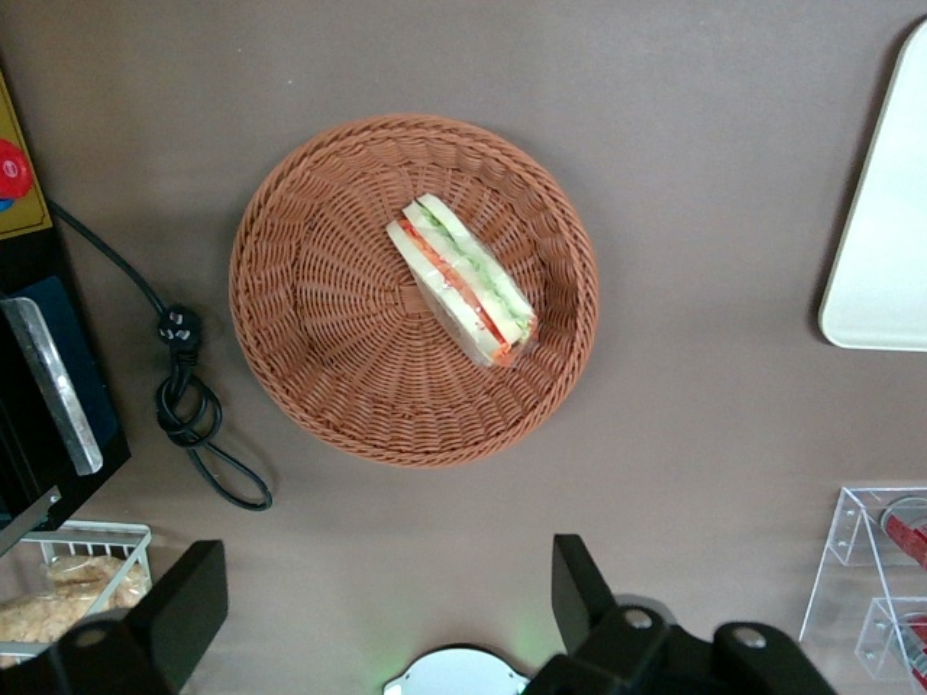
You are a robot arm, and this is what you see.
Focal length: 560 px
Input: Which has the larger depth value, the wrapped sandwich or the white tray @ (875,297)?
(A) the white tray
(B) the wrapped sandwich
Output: A
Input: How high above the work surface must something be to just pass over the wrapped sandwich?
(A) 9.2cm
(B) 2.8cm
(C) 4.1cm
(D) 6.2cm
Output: A
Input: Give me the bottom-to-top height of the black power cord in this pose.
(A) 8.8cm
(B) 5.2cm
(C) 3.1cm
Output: C
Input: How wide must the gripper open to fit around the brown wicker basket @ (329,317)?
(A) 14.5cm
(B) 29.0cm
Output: B
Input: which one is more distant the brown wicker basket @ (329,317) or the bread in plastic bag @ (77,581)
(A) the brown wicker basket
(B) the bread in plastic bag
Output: B
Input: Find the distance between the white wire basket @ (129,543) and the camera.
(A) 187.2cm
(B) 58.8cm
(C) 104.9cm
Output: B
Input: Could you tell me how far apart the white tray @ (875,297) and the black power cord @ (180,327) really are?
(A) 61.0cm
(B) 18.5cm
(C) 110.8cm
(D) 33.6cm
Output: A
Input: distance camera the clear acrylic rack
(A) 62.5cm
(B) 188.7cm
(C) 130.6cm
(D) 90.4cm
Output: A
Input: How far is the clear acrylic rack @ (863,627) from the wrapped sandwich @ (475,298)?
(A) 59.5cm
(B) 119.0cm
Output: A
